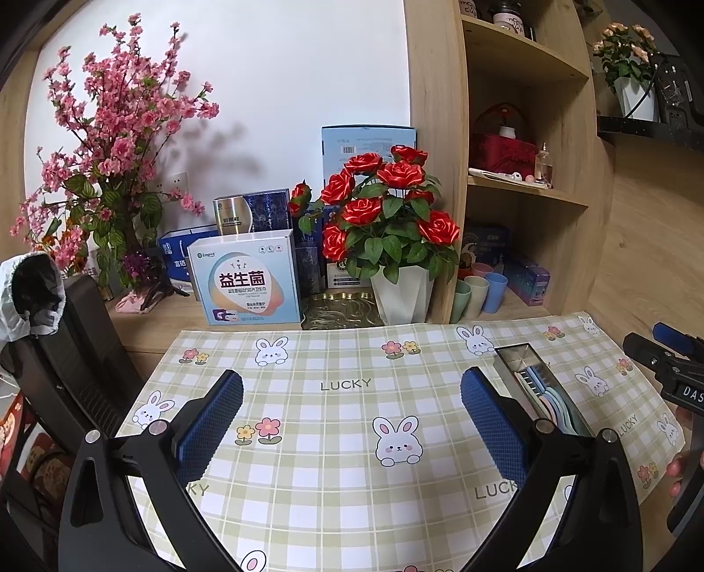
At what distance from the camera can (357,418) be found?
15.92 inches

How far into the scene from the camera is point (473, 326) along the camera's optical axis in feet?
1.98

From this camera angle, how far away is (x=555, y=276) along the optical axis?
2.165 feet

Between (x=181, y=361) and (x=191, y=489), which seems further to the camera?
(x=181, y=361)

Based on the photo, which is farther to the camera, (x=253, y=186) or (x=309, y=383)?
(x=253, y=186)

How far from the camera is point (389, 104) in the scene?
682 millimetres

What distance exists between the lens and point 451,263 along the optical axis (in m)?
0.49

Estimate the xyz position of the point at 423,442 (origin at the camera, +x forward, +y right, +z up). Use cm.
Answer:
(35.5, 11.2, -22.7)

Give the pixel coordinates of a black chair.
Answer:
(66, 352)

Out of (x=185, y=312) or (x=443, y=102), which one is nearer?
(x=443, y=102)

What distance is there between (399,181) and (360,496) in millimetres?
467

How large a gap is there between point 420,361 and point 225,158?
2.720 feet

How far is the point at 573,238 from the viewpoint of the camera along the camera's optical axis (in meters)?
0.56

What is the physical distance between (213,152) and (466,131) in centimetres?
76.2

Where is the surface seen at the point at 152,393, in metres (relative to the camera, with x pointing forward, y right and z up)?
(0.418, -0.403, -0.206)

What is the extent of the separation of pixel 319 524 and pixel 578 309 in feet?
2.89

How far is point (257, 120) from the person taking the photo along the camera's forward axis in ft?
2.27

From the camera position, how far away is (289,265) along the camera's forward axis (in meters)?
0.63
